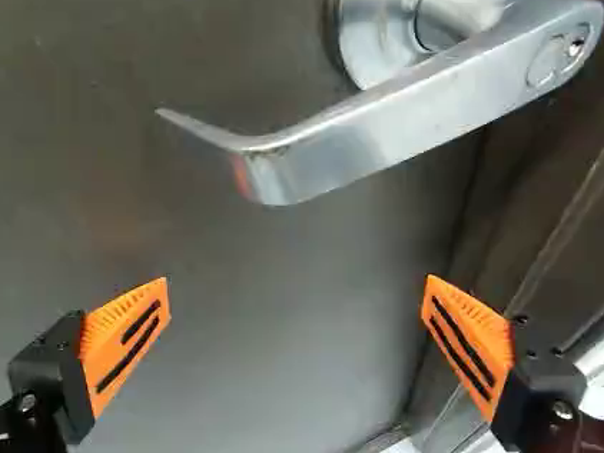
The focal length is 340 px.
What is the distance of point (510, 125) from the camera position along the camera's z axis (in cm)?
20.7

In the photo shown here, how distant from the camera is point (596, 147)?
0.167m

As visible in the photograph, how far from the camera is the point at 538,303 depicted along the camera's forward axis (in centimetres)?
25.9

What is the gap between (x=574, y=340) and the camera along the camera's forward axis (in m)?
0.249

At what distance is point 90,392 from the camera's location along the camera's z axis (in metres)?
0.121

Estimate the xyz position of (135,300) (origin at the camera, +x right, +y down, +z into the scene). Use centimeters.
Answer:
(-7.5, 3.3, 15.2)

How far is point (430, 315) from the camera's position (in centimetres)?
18.2

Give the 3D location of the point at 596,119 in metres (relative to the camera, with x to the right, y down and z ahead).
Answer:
(0.138, -0.051, 0.161)

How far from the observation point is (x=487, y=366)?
13.1 centimetres

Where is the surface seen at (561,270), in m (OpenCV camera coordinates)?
(0.166, 0.028, 0.227)

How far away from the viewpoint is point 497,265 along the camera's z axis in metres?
0.276

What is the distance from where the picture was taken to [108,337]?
0.131 m
